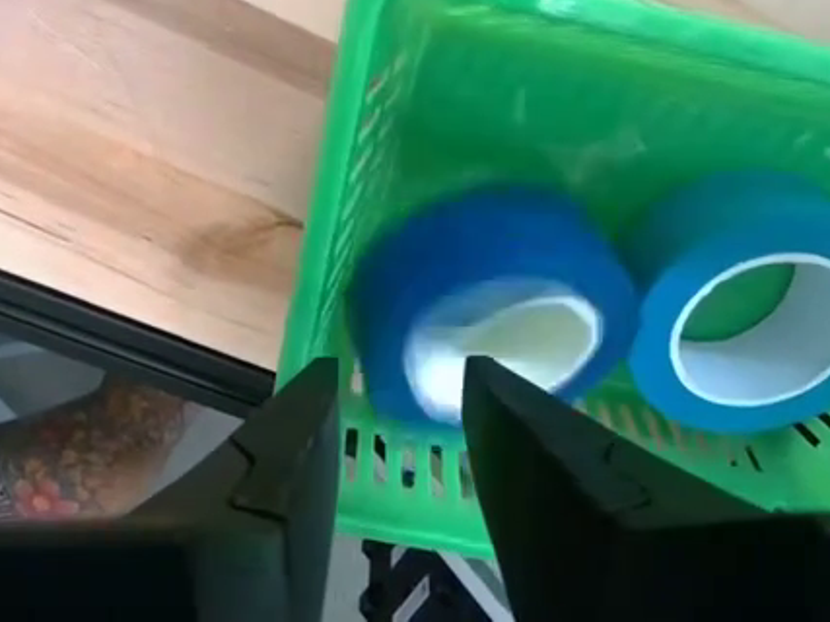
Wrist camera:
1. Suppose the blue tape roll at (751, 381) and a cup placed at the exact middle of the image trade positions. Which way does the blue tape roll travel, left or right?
left
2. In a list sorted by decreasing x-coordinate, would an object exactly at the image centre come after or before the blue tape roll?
after
